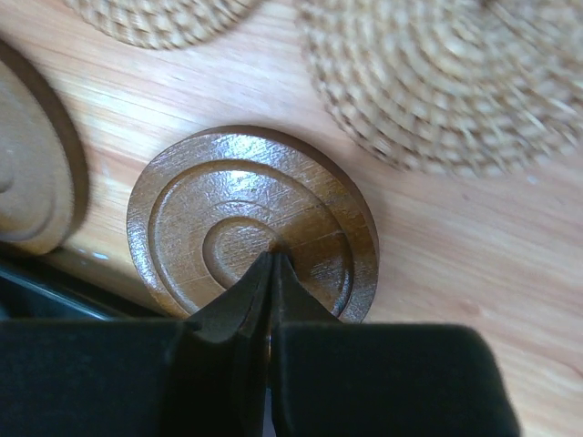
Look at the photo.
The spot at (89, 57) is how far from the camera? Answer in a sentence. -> The estimated depth of the spot at (89, 57) from the camera is 0.136 m.
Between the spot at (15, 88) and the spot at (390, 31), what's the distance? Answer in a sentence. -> A string stretched from the spot at (15, 88) to the spot at (390, 31) would measure 0.144 m.
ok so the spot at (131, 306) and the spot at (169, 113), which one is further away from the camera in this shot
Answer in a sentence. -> Seen from the camera, of the spot at (131, 306) and the spot at (169, 113) the further one is the spot at (131, 306).
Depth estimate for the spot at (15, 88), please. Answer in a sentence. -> The spot at (15, 88) sits 0.140 m from the camera.
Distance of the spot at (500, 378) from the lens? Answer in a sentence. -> In this image, the depth of the spot at (500, 378) is roughly 0.032 m.
